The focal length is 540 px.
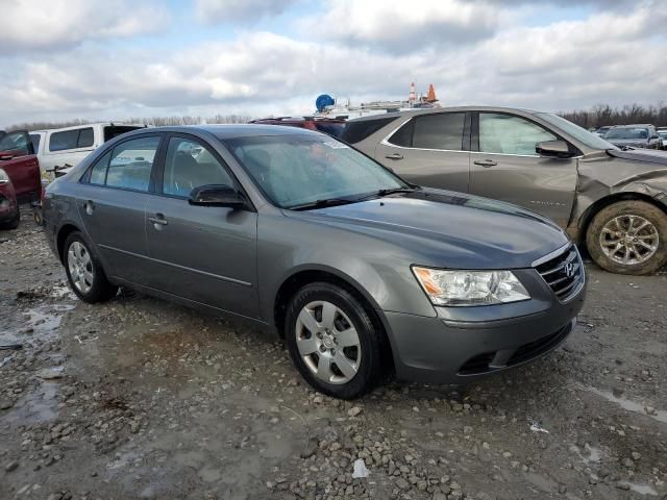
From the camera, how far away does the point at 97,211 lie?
4.34 metres

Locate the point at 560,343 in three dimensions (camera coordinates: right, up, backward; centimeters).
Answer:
(126, -52, -297)

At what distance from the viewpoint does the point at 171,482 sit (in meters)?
2.40

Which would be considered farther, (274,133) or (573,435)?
(274,133)

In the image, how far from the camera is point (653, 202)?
17.5 feet

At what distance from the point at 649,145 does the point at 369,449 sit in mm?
18415

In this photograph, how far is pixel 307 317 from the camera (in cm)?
303

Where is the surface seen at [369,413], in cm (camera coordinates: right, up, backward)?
(20, -89, -293)

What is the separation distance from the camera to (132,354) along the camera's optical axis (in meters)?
3.75

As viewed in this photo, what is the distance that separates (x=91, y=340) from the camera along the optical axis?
4043 mm

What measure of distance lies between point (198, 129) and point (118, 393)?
1.85 metres

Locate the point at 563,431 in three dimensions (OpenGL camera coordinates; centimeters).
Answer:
(117, -93, -273)

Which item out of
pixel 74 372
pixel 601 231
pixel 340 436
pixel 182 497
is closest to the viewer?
pixel 182 497

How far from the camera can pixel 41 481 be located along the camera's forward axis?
7.94 feet

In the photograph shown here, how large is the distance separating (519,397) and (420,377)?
2.42ft

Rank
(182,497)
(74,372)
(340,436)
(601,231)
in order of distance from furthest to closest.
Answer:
1. (601,231)
2. (74,372)
3. (340,436)
4. (182,497)

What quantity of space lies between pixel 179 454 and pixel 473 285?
1.65 m

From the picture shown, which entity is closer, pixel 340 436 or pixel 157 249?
pixel 340 436

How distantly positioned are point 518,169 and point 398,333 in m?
3.70

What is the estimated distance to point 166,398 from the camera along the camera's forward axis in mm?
3129

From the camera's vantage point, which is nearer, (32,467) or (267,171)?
(32,467)

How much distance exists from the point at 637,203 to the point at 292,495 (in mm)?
4669

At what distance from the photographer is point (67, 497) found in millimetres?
2318
